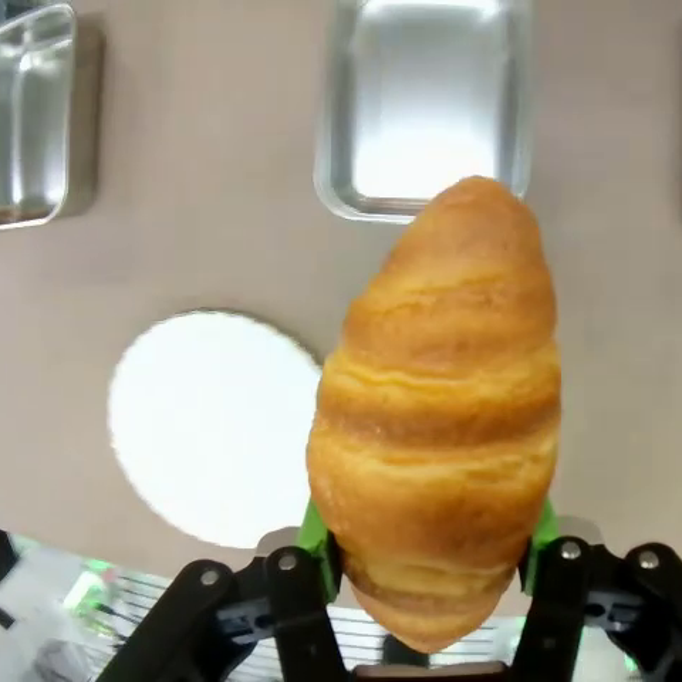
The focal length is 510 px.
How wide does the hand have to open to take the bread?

about 0.053 meters

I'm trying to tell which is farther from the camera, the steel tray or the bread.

the steel tray

